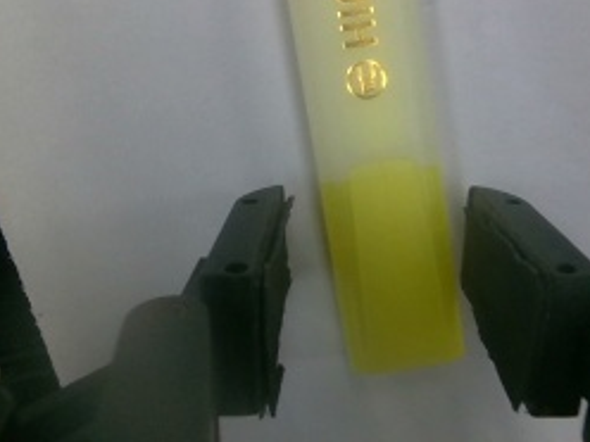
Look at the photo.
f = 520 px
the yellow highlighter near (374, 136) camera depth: 0.090 metres
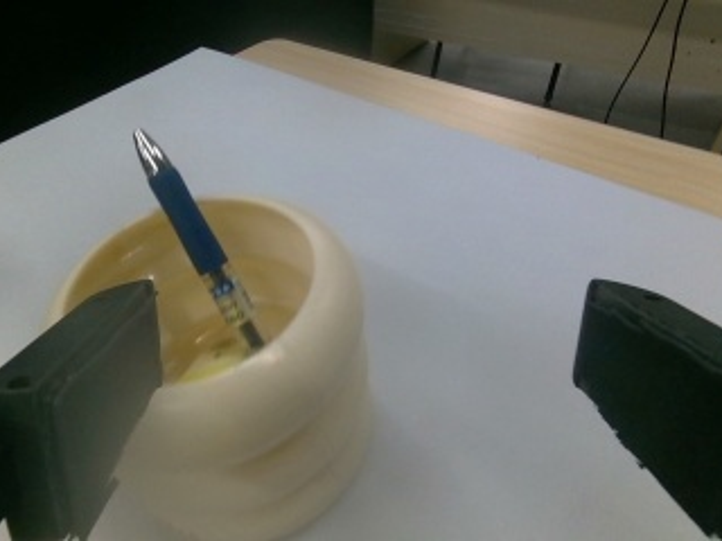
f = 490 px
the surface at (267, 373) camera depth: 0.122 metres
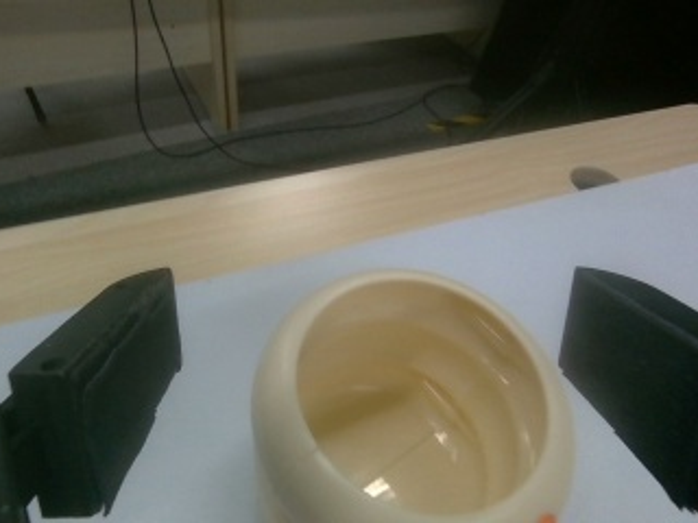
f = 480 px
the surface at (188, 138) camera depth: 1.447 metres
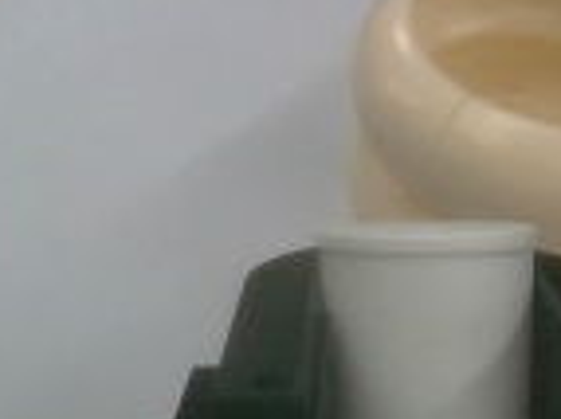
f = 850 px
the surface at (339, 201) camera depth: 0.302 metres
